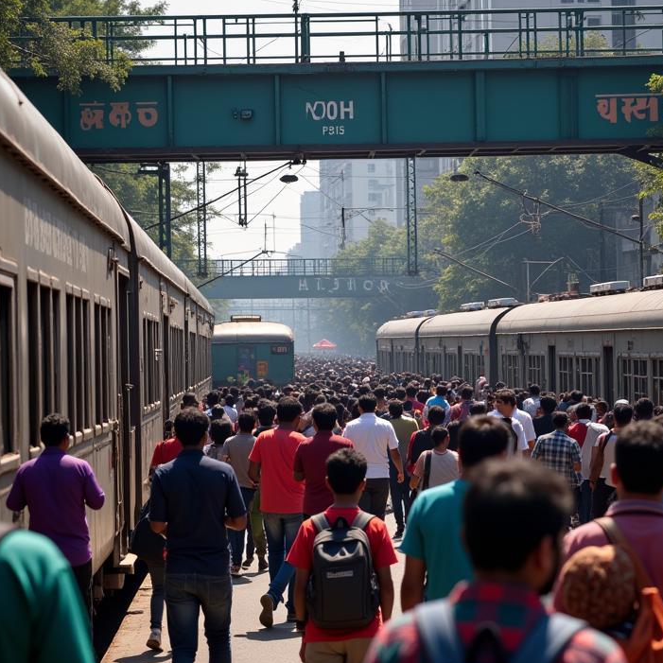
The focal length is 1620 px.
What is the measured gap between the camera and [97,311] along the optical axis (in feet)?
39.2

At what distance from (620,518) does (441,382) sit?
23646mm

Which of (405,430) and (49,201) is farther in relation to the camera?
(405,430)

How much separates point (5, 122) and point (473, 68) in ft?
71.8

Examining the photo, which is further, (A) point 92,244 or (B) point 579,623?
(A) point 92,244

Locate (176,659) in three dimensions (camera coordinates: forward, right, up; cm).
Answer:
(864, -83, -175)

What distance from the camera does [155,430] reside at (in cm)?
1848

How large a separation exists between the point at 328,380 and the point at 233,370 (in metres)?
15.0

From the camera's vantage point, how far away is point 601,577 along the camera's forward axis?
4.19 m

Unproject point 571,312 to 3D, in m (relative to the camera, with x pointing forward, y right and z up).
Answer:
(29.85, 4.43, 0.35)

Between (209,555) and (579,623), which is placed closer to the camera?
(579,623)

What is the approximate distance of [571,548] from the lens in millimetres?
4973

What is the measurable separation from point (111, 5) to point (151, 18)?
3182 cm

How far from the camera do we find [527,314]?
34.2 metres

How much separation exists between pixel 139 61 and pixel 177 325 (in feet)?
21.5

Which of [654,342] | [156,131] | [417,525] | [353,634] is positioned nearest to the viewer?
[417,525]

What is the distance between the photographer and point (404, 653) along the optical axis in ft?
9.79

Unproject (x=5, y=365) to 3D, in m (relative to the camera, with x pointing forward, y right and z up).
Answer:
(7.44, -1.49, -0.16)

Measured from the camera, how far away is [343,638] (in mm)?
7211

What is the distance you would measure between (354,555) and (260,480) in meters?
5.84

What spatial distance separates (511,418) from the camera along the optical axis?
16.0 meters

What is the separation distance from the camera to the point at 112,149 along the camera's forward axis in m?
28.4

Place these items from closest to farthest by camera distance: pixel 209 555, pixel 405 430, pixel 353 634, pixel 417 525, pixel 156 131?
pixel 417 525 < pixel 353 634 < pixel 209 555 < pixel 405 430 < pixel 156 131
